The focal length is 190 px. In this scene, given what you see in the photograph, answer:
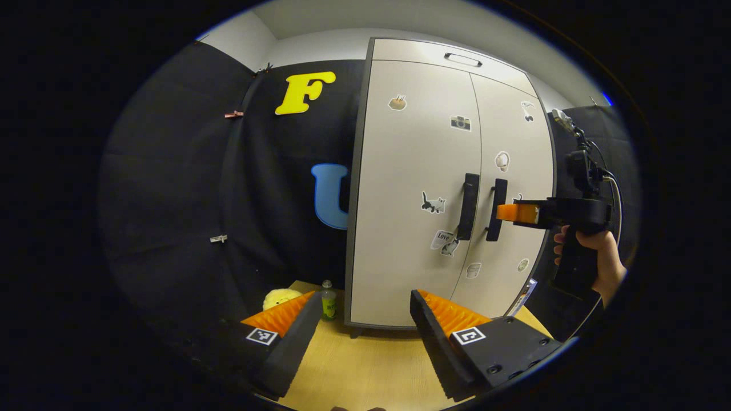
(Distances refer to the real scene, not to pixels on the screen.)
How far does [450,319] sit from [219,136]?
3.382 feet

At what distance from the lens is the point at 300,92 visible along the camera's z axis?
0.689 meters

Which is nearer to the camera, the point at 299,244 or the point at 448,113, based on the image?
the point at 448,113

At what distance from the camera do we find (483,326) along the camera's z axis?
0.064 metres

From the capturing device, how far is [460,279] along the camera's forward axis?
37.5cm

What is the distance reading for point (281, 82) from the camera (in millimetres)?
684

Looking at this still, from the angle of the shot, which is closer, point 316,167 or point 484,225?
point 484,225

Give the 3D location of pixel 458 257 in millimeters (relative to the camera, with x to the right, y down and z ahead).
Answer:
(215, 125, 366)

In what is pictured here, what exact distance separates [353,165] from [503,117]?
395 millimetres

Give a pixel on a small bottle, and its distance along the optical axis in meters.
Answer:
(326, 299), 0.542 meters

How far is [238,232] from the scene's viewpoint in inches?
31.02

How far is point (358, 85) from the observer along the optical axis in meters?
0.670

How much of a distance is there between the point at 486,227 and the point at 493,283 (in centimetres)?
19.6

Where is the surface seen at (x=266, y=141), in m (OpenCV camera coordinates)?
(-0.466, -0.369, 0.733)

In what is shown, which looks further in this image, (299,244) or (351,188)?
(299,244)

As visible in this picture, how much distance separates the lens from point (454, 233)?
35.8 cm

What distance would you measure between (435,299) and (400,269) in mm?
283

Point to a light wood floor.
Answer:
[365,365]

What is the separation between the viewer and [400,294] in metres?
0.405

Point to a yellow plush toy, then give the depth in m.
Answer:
[280,298], 0.532 m
